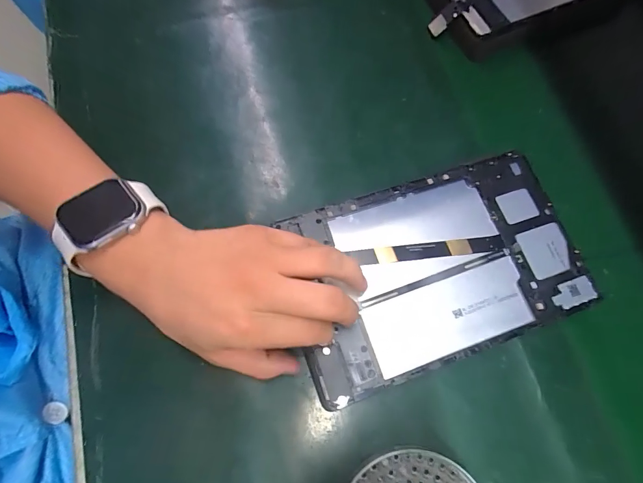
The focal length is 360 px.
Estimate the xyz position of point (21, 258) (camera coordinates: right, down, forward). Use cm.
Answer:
(-29.3, 1.6, 37.6)

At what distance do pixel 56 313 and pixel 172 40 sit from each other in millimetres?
290

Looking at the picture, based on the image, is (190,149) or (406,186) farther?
(190,149)

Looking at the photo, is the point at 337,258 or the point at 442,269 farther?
the point at 442,269

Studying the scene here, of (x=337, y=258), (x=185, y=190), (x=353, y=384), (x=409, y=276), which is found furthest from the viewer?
(x=185, y=190)

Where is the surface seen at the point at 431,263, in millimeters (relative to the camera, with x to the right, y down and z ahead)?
(92, 18, 296)

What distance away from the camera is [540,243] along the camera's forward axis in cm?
30.2

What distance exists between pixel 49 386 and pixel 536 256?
0.446m

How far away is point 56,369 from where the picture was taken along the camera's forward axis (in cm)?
34.6

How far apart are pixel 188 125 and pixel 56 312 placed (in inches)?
8.52

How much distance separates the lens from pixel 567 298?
286 millimetres

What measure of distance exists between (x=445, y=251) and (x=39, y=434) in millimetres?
365

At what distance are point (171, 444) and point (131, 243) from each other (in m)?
0.155

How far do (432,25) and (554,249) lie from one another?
27.7 centimetres

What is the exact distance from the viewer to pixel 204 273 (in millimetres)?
232

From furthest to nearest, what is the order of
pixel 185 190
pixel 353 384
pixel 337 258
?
pixel 185 190
pixel 353 384
pixel 337 258

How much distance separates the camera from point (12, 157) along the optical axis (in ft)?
0.855

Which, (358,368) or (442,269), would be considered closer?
(358,368)

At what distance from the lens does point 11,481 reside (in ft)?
0.971

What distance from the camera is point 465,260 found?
295 mm

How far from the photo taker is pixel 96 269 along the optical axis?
24.3 cm

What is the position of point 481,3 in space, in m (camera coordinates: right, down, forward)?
(0.178, -0.264, 0.392)

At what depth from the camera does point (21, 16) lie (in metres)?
0.957
